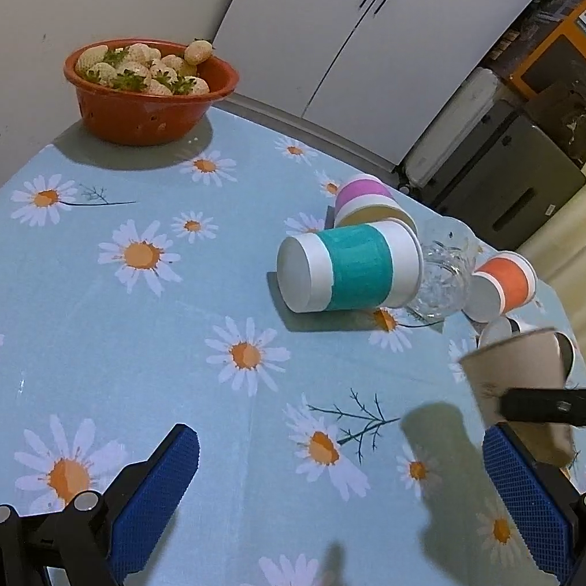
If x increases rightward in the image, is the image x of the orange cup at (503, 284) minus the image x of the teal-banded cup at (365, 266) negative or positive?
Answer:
positive
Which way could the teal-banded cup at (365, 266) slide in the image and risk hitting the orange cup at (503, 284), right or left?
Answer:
right
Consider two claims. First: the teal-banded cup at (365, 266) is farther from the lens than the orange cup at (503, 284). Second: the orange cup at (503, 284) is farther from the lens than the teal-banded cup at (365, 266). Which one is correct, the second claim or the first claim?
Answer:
the second claim
